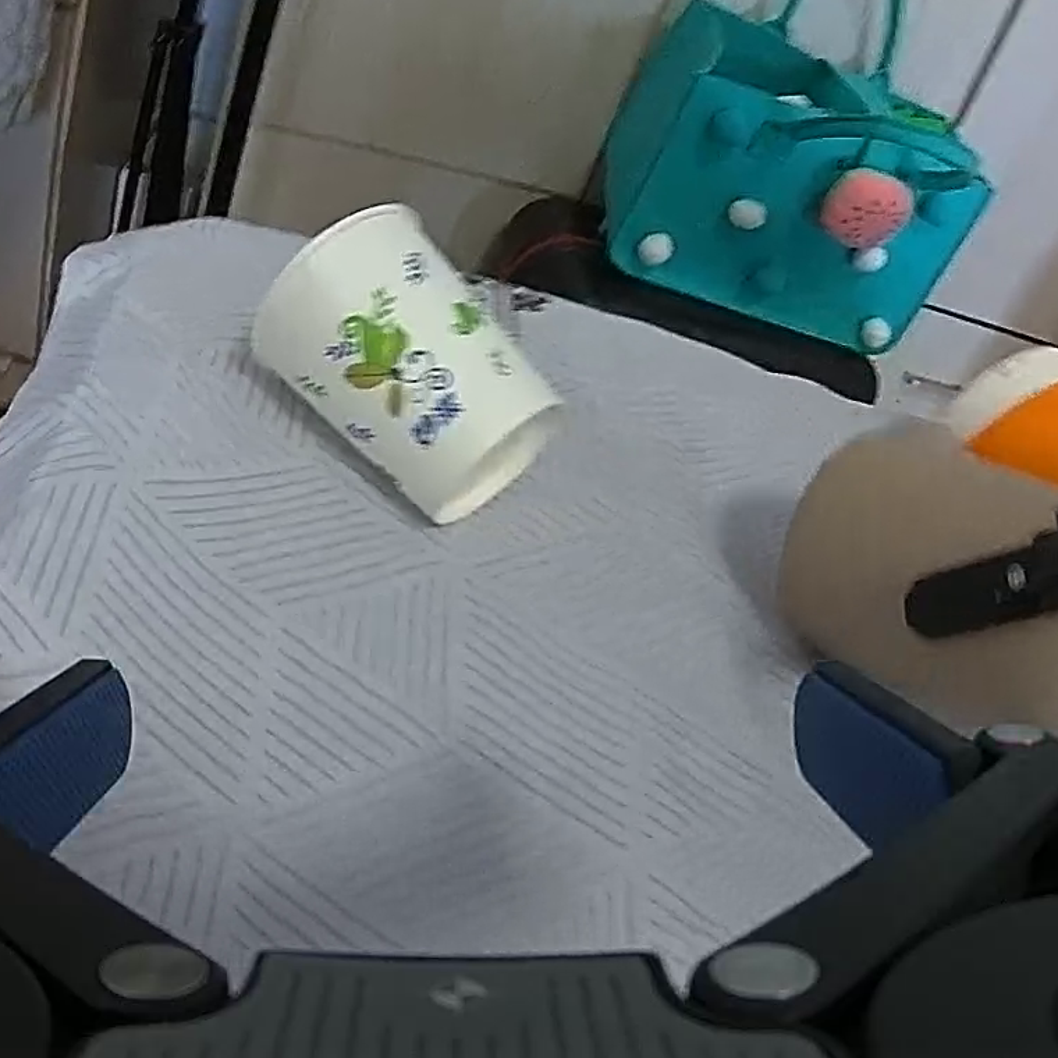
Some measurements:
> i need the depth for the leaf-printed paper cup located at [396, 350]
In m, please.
Roughly 0.287 metres from the viewpoint.
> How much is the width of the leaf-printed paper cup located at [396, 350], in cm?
5.6 centimetres or so.
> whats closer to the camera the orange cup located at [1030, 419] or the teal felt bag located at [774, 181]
Closer: the orange cup
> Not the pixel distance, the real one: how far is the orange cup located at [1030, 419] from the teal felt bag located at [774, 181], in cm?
I'd say 41.9 centimetres.
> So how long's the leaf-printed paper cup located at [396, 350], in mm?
close to 97 millimetres
